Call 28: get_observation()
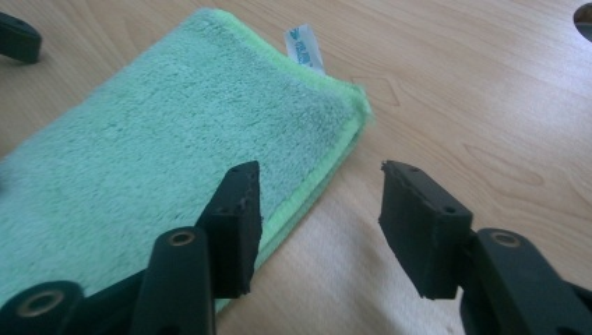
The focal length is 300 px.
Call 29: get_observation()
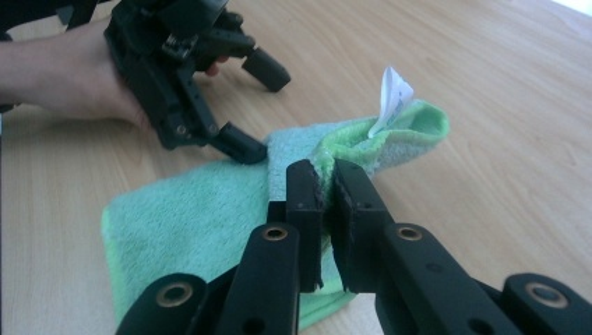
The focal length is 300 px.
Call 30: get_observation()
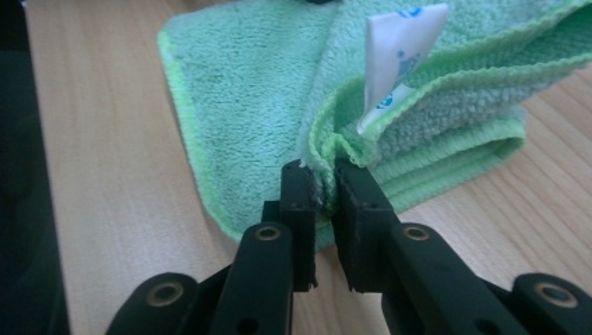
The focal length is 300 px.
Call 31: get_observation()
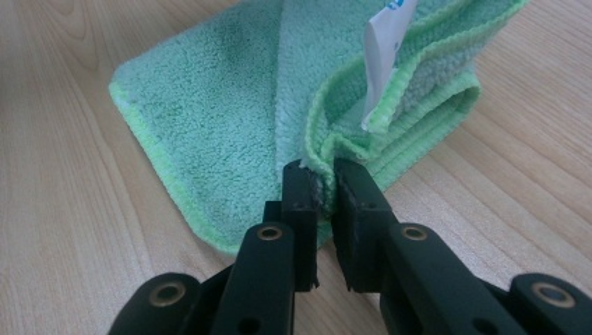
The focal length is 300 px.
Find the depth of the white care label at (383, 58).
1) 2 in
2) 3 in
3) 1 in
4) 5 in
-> 2) 3 in
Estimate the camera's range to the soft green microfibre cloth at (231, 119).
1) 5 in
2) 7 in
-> 1) 5 in
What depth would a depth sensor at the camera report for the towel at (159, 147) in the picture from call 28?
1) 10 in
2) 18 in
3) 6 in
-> 3) 6 in
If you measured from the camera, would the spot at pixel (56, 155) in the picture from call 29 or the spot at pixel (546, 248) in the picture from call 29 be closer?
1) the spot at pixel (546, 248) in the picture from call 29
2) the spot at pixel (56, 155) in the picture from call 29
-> 1) the spot at pixel (546, 248) in the picture from call 29
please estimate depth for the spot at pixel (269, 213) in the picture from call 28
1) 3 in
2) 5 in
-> 2) 5 in
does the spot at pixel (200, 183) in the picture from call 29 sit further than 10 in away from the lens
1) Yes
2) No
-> 2) No
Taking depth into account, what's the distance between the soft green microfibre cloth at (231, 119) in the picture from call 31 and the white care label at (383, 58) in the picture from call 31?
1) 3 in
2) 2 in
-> 1) 3 in
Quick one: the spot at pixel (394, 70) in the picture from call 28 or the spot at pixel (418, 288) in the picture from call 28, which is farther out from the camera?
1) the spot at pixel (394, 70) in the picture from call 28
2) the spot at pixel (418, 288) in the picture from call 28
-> 1) the spot at pixel (394, 70) in the picture from call 28
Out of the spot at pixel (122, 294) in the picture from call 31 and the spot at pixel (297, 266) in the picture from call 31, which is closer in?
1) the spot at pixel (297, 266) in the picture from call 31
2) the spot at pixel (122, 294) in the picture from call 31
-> 1) the spot at pixel (297, 266) in the picture from call 31
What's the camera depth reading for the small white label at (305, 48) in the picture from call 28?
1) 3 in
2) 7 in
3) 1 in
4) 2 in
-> 2) 7 in
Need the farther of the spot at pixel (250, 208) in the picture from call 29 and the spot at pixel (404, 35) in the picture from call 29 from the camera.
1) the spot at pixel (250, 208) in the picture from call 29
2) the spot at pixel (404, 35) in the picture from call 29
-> 2) the spot at pixel (404, 35) in the picture from call 29
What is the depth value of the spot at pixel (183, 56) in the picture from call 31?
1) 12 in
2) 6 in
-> 2) 6 in
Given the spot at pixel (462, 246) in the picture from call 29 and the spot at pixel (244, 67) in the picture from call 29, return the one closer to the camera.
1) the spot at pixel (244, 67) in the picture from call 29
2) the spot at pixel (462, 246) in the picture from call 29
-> 2) the spot at pixel (462, 246) in the picture from call 29
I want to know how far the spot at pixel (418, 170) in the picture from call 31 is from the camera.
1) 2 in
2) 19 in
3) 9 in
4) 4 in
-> 4) 4 in
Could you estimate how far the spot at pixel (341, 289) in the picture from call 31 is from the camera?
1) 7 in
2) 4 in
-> 2) 4 in
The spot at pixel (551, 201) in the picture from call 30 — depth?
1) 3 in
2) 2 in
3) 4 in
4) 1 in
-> 3) 4 in
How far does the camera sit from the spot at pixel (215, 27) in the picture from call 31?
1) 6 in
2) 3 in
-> 1) 6 in
